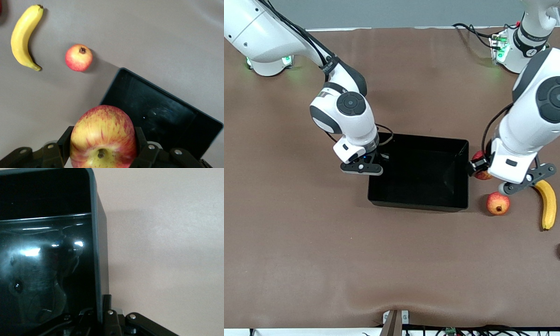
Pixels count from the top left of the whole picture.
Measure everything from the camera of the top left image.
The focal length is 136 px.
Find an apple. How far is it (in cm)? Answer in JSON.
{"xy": [102, 136], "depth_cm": 12.0}
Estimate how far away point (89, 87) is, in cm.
45.7
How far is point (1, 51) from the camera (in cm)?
43.5
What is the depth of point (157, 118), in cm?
47.8
